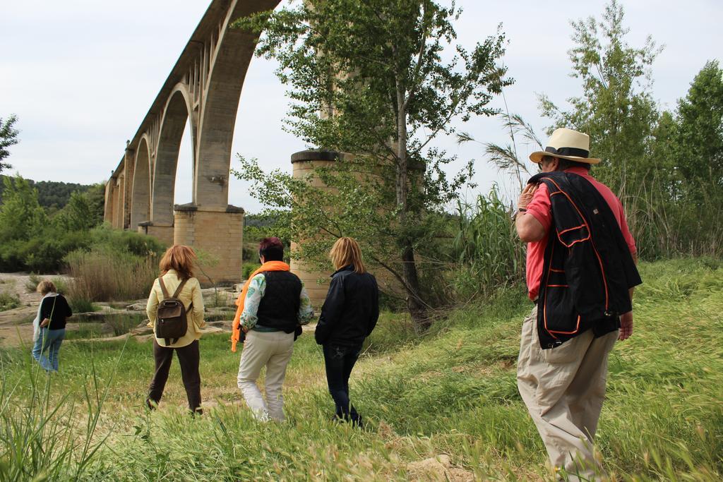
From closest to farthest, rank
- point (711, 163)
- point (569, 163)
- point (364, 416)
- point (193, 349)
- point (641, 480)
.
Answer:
point (641, 480)
point (569, 163)
point (364, 416)
point (193, 349)
point (711, 163)

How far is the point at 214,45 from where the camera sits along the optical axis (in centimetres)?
2445

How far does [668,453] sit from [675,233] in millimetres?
7871

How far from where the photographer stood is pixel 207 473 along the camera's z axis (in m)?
2.85

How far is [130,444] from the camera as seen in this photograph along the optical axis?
323cm

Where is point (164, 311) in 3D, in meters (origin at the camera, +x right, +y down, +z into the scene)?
(-1.64, 0.59, 5.04)

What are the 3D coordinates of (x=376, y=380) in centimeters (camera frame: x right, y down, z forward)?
(13, 118, 511)

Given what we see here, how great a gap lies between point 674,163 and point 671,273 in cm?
822

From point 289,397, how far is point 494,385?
1661mm

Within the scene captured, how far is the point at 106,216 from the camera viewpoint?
257ft

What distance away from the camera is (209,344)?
10477 mm

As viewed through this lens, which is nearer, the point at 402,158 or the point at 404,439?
the point at 404,439

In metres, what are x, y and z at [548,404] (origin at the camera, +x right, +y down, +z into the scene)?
(0.79, 0.69, 2.54)

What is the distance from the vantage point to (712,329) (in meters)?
4.52

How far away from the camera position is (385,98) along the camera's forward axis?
994 cm

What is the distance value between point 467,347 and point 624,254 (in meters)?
3.54

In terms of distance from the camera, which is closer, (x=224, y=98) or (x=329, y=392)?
(x=329, y=392)

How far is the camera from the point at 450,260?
942cm

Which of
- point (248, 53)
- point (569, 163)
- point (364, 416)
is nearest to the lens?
point (569, 163)

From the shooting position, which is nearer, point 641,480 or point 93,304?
point 641,480

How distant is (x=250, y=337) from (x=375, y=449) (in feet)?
6.36

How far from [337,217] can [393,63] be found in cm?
264

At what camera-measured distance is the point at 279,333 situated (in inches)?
182
